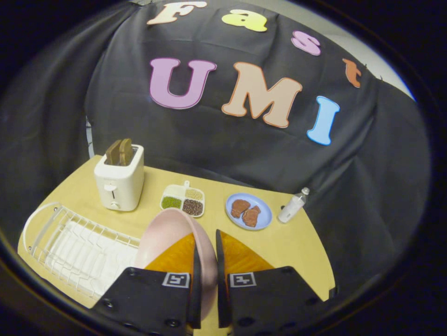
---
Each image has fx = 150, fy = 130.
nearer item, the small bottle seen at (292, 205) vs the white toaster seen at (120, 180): The white toaster
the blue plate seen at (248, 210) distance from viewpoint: 0.575 meters
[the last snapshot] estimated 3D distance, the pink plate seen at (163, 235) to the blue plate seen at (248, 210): 0.429 meters
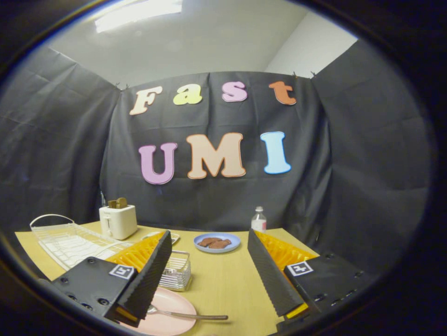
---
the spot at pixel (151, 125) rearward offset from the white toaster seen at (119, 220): 0.531 meters
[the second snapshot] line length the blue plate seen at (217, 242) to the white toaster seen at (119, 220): 0.444 meters
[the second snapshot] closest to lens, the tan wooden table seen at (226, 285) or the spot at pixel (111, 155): The tan wooden table seen at (226, 285)
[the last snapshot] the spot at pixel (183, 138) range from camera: 0.999 meters
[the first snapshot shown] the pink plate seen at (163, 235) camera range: 0.199 meters
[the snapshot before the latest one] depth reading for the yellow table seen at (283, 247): 0.456 meters
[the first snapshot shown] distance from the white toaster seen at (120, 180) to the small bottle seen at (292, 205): 0.602 meters
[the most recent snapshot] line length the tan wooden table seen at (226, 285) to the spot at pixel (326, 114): 1.278 meters
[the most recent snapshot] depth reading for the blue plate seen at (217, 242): 0.555 meters
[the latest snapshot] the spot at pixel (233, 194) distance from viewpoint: 0.906 meters
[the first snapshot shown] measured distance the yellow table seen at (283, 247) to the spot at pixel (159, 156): 0.781 meters
